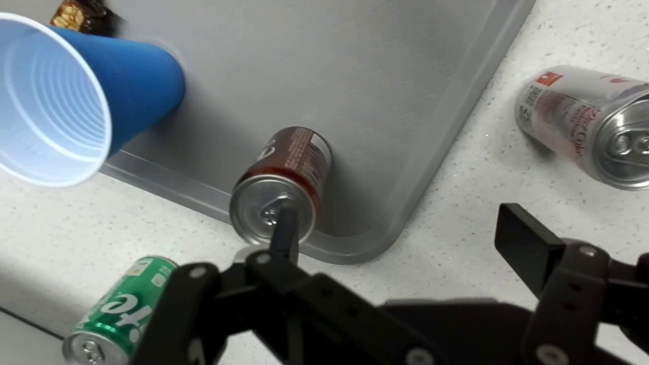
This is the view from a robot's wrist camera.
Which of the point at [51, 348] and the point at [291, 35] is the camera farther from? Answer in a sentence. Of the pair the point at [51, 348] and the point at [291, 35], the one farther out is the point at [51, 348].
